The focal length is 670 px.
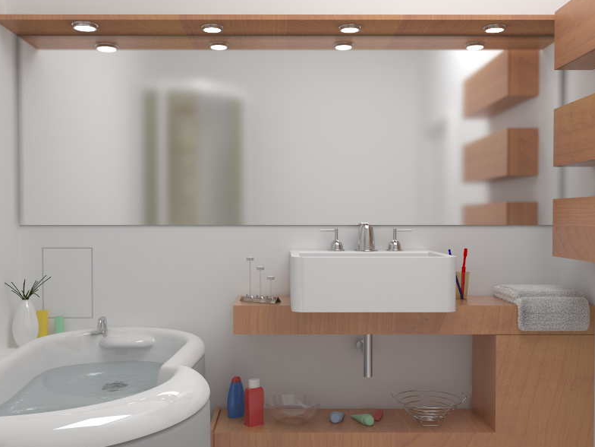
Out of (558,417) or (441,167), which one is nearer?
(558,417)

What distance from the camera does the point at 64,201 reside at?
10.3 feet

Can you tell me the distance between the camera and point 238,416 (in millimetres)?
3043

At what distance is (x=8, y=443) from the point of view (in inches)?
53.4

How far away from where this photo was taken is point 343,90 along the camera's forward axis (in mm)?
3176

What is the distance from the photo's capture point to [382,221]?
3.19 m

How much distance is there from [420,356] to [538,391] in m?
0.56

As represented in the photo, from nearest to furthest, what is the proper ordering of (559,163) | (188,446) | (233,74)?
(188,446) < (559,163) < (233,74)

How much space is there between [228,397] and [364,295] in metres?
0.86

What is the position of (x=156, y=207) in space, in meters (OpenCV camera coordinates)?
(-0.66, -0.07, 3.16)

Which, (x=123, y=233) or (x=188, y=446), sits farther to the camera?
(x=123, y=233)

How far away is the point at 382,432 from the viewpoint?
2.85 meters

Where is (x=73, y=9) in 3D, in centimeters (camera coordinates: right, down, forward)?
(-100, -96, 301)

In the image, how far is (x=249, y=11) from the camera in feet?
9.95

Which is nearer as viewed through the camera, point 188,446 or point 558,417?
point 188,446

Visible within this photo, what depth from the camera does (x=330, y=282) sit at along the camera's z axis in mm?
2643

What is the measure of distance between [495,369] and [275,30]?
1.77 metres

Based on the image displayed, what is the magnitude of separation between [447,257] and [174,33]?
5.27 feet

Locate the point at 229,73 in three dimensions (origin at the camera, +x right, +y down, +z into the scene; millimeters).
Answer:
(-319, -703, 3163)

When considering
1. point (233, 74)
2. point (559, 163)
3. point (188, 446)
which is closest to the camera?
point (188, 446)

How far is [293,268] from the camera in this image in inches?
105

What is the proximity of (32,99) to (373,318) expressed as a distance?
1.87m

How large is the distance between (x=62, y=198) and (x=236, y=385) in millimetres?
1194
